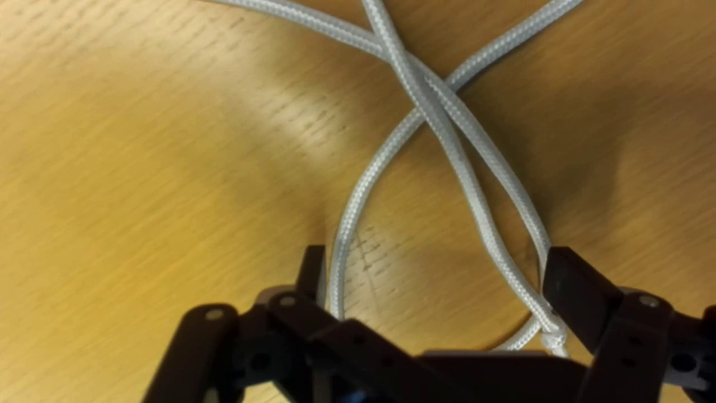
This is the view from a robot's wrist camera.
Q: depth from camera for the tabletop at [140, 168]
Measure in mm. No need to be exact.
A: roughly 159 mm
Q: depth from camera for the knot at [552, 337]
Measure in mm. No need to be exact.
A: roughly 181 mm
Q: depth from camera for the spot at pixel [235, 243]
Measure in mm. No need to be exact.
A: roughly 170 mm
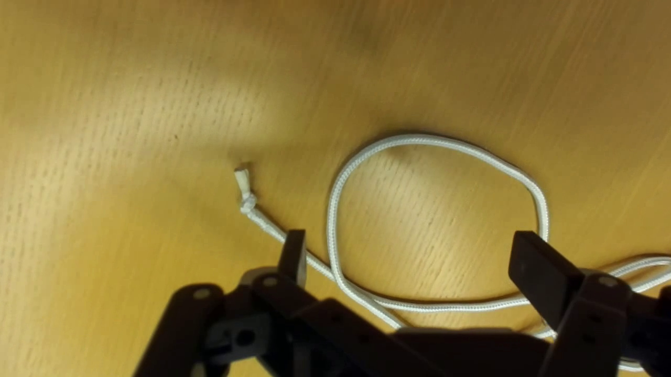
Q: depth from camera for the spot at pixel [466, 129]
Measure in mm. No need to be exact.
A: roughly 235 mm
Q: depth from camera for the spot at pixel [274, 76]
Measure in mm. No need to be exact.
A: roughly 212 mm
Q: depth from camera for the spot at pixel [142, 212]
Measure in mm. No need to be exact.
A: roughly 230 mm
